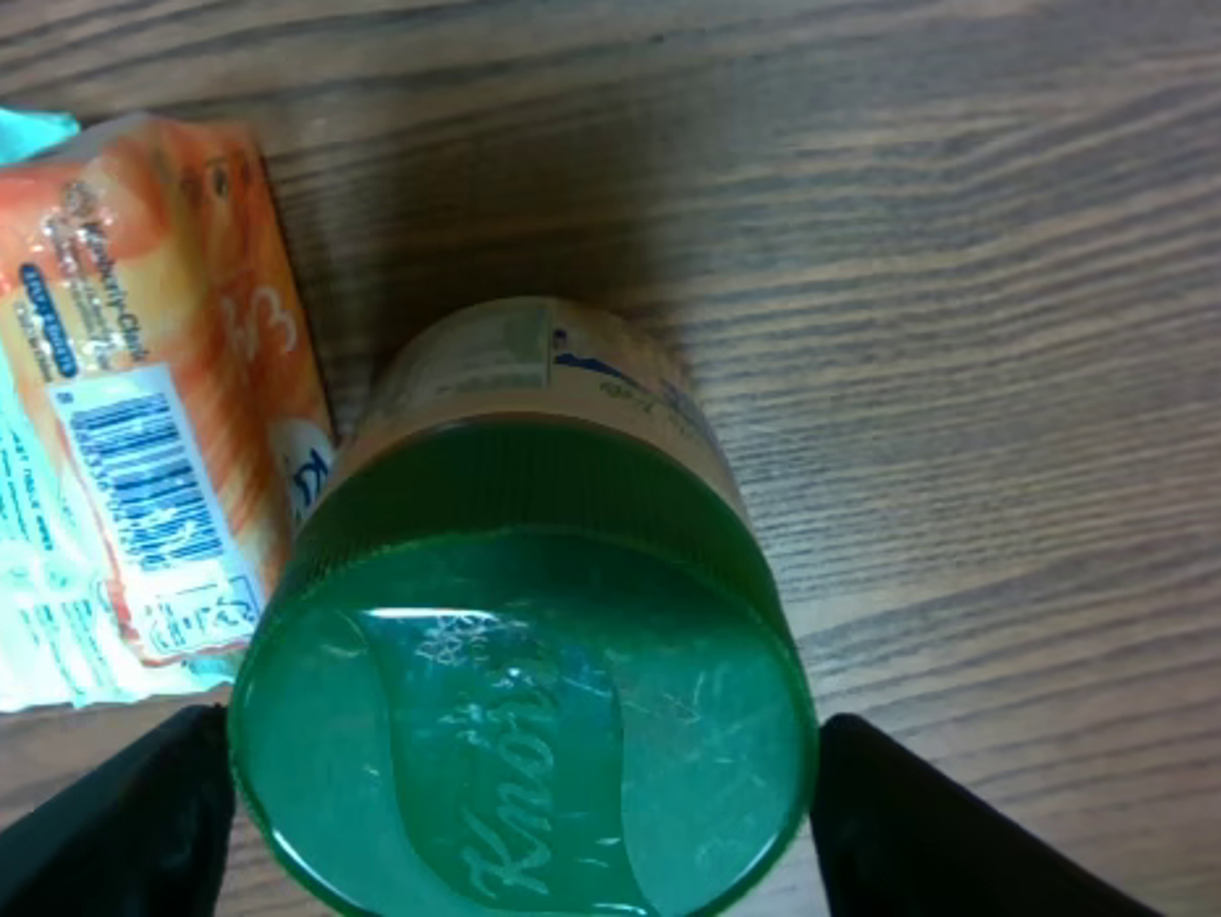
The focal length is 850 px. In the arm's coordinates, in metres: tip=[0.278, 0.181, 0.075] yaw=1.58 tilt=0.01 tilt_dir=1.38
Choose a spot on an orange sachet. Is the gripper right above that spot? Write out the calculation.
Orange sachet: pixel (129, 423)
Going straight down, the gripper lands at: (528, 754)
Error right in the picture ≈ -0.052 m
Error up in the picture ≈ 0.027 m
Picture right, in the arm's axes = (cos(yaw), sin(yaw)) = (cos(1.58), sin(1.58)) = (-0.009, 1.000)
Picture up, in the arm's axes = (-sin(yaw), cos(yaw)) = (-1.000, -0.009)
Move = error right · picture right + error up · picture up = -0.052 · (-0.009, 1.000) + 0.027 · (-1.000, -0.009) = (-0.027, -0.052) m
New position = tip + move = (0.278, 0.181) + (-0.027, -0.052) = (0.251, 0.129) m
Distance to move = √((-0.027)² + (-0.052)²) = 0.059 m
Lined up (within 0.02 m)? 0.059 ≥ 0.02, so no
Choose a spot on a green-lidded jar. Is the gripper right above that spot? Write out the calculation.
Green-lidded jar: pixel (535, 734)
Going straight down, the gripper lands at: (528, 754)
Error right in the picture ≈ 0.001 m
Error up in the picture ≈ 0.008 m
Picture right, in the arm's axes = (cos(yaw), sin(yaw)) = (cos(1.58), sin(1.58)) = (-0.009, 1.000)
Picture up, in the arm's axes = (-sin(yaw), cos(yaw)) = (-1.000, -0.009)
Move = error right · picture right + error up · picture up = 0.001 · (-0.009, 1.000) + 0.008 · (-1.000, -0.009) = (-0.008, 0.001) m
New position = tip + move = (0.278, 0.181) + (-0.008, 0.001) = (0.270, 0.182) m
Distance to move = √((-0.008)² + 0.001²) = 0.008 m
Lined up (within 0.02 m)? 0.008 < 0.02, so yes
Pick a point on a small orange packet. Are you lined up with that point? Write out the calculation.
Small orange packet: pixel (148, 368)
Going straight down, the gripper lands at: (528, 754)
Error right in the picture ≈ -0.049 m
Error up in the picture ≈ 0.034 m
Picture right, in the arm's axes = (cos(yaw), sin(yaw)) = (cos(1.58), sin(1.58)) = (-0.009, 1.000)
Picture up, in the arm's axes = (-sin(yaw), cos(yaw)) = (-1.000, -0.009)
Move = error right · picture right + error up · picture up = -0.049 · (-0.009, 1.000) + 0.034 · (-1.000, -0.009) = (-0.034, -0.049) m
New position = tip + move = (0.278, 0.181) + (-0.034, -0.049) = (0.244, 0.132) m
Distance to move = √((-0.034)² + (-0.049)²) = 0.060 m
Lined up (within 0.02 m)? 0.060 ≥ 0.02, so no
